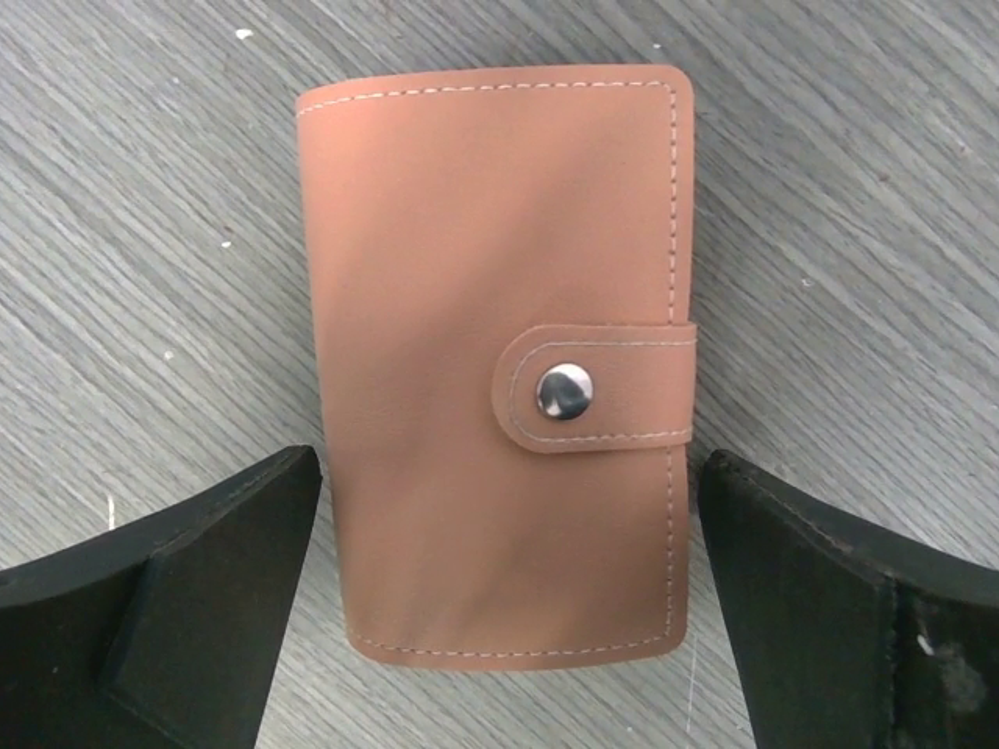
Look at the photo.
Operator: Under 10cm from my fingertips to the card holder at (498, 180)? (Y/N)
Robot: Y
